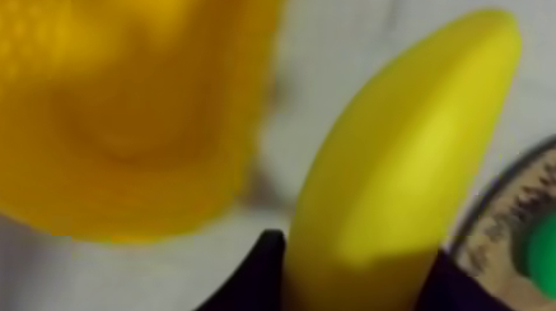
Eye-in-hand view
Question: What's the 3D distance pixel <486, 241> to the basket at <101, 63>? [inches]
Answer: Roughly 12.2 in in a straight line.

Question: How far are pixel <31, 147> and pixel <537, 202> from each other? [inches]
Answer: approx 14.2 in

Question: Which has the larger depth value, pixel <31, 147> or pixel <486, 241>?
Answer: Pixel <486, 241> is deeper.

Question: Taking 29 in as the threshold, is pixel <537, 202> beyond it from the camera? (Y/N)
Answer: N

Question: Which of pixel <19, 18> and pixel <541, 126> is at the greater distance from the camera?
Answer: Pixel <541, 126> is farther.

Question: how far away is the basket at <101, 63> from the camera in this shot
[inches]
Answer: 13.1 in.

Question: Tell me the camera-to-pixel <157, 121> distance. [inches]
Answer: Roughly 13.3 in from the viewpoint.

